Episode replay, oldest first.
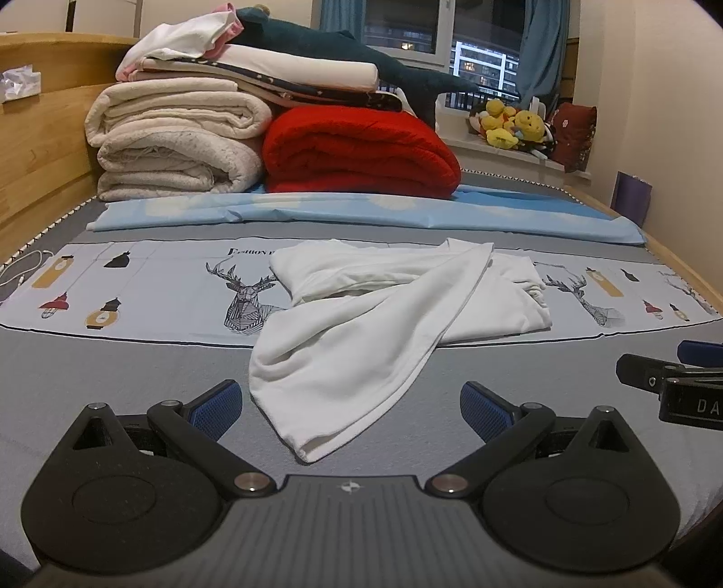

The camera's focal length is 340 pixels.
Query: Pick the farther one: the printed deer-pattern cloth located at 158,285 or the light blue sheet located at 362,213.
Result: The light blue sheet.
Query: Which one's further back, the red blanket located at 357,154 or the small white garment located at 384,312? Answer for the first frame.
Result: The red blanket.
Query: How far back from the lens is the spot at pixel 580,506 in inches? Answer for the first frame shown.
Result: Approx. 1.7 inches.
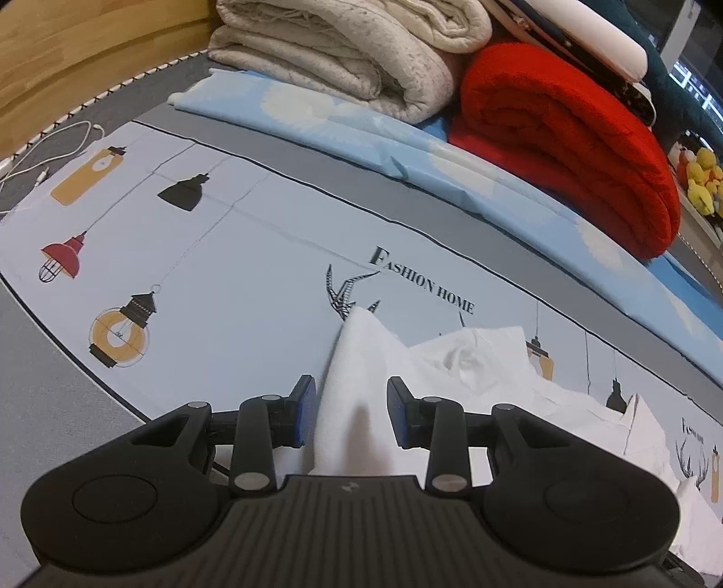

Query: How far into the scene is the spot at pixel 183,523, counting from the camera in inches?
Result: Approx. 1.7 inches.
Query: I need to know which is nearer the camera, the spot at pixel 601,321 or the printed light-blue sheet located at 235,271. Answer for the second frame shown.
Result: The printed light-blue sheet located at 235,271.
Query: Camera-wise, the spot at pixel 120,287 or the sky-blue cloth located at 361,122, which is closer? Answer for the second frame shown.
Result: The spot at pixel 120,287.
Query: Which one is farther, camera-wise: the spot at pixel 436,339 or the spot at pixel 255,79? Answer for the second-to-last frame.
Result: The spot at pixel 255,79.
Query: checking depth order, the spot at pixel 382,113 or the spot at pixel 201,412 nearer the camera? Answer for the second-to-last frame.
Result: The spot at pixel 201,412.
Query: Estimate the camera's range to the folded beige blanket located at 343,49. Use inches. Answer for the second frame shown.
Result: Approx. 19.1 inches.
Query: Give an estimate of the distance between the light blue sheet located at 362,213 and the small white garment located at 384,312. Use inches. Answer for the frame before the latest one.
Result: Approx. 15.1 inches.
